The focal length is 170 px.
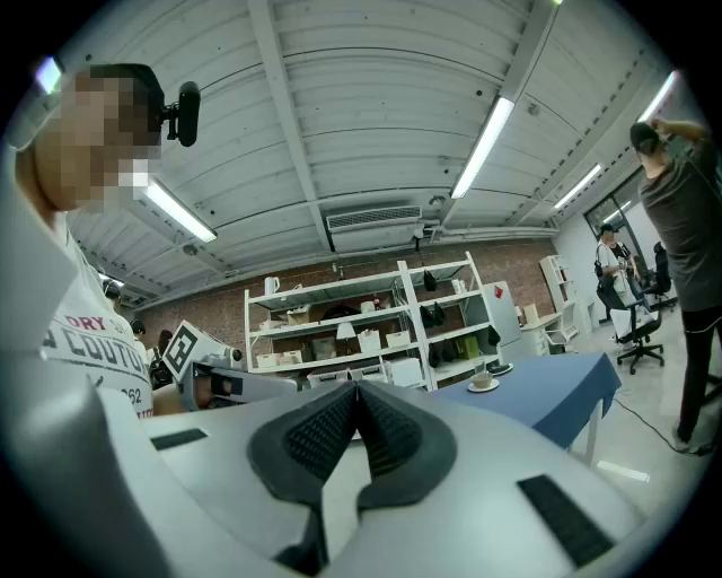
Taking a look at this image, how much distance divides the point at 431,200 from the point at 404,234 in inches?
28.52

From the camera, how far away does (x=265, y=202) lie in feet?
5.535

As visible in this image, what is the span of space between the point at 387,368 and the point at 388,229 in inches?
69.63

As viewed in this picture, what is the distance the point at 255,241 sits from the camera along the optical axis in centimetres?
226.0

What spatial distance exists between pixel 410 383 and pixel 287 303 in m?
1.736

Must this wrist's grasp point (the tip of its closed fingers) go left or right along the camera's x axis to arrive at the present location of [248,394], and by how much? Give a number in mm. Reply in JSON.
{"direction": "left", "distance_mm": 117}

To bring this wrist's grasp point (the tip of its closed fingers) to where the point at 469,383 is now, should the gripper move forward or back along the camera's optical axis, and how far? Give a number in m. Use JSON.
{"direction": "forward", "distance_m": 0.662}

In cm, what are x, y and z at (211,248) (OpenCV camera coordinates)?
(-234.0, -72.3, 209.0)

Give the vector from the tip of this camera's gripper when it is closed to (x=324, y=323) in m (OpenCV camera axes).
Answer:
(-0.391, 0.246, 1.660)

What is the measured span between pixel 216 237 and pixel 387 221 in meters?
2.126

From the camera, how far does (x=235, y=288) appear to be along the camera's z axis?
2.511 meters

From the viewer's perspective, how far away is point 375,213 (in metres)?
2.015

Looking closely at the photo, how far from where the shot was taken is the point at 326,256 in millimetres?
2546

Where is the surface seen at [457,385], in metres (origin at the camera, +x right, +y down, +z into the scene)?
(0.527, 0.498, 0.802)

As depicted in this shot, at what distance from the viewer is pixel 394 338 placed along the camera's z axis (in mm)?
1686

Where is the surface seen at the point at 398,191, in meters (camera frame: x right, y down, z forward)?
(0.458, -1.288, 1.889)

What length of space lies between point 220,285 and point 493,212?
203.38 inches

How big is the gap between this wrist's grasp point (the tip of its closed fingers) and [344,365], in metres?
2.044

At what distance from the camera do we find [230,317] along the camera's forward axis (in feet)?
7.766

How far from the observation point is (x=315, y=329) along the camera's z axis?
195.8 cm

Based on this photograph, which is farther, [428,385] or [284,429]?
[428,385]

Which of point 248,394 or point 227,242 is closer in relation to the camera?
point 248,394

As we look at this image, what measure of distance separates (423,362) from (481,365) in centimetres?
105.7

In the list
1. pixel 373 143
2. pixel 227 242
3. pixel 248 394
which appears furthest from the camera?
pixel 227 242

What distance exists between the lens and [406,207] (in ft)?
6.647

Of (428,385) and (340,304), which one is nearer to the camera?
(428,385)

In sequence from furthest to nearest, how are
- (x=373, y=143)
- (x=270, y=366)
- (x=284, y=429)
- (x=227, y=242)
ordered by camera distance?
(x=227, y=242) → (x=270, y=366) → (x=373, y=143) → (x=284, y=429)
